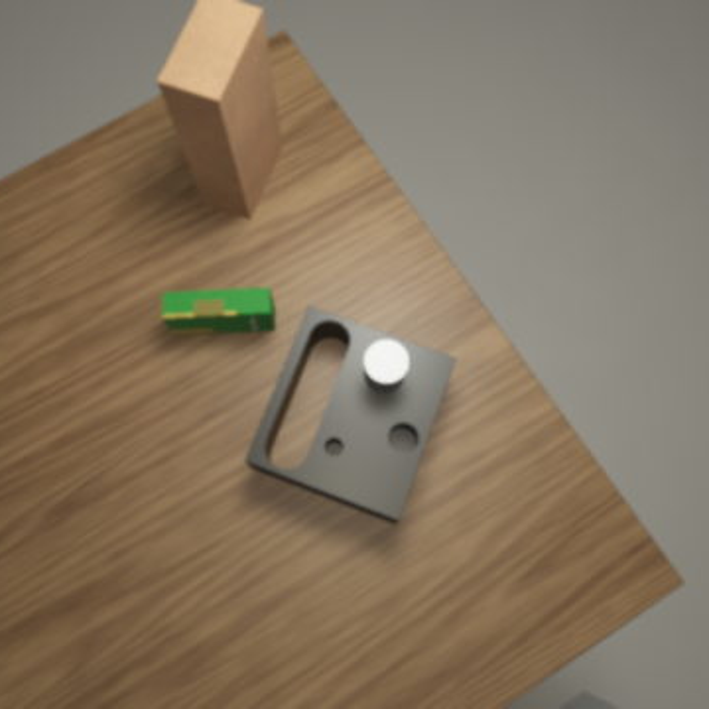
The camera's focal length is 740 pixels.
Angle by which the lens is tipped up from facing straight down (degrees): 16°
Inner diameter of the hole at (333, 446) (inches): 0.6 in
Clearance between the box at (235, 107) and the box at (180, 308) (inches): 3.7 in
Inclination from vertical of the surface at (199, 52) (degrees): 90°
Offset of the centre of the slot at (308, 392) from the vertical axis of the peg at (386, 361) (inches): 2.7 in
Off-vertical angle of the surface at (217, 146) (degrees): 0°
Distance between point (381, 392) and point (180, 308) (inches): 7.7 in
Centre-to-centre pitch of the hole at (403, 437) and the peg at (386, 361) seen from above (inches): 2.3 in
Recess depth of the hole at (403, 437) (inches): 1.1 in
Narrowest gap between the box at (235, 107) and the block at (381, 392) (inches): 5.0 in
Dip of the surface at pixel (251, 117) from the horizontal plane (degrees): 90°
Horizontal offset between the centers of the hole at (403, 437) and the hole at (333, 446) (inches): 2.3 in
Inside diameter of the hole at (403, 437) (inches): 1.0 in
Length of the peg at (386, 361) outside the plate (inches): 1.6 in
